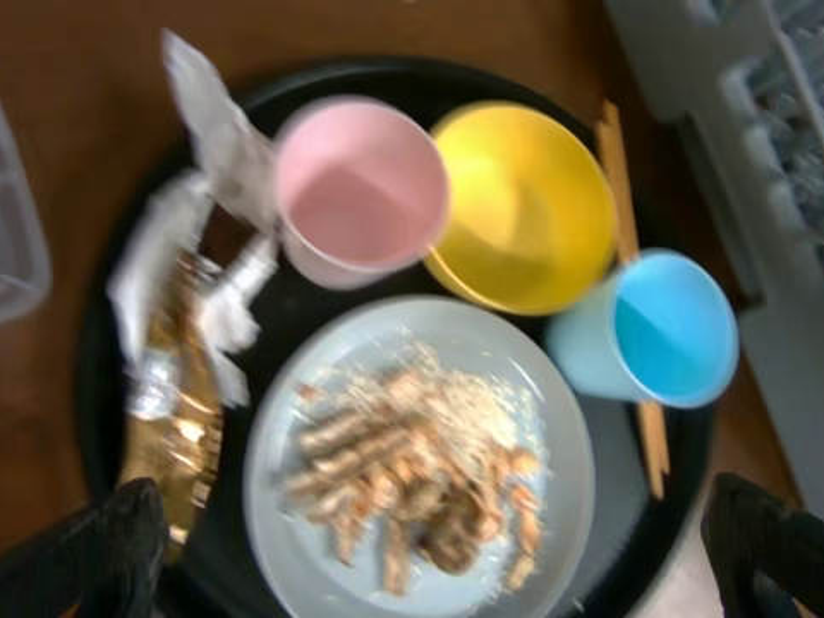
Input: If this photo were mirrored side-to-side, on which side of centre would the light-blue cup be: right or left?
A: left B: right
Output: A
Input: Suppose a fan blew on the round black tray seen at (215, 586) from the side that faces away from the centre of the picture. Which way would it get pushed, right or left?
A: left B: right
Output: B
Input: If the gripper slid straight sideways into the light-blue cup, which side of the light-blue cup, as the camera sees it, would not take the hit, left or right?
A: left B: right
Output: B
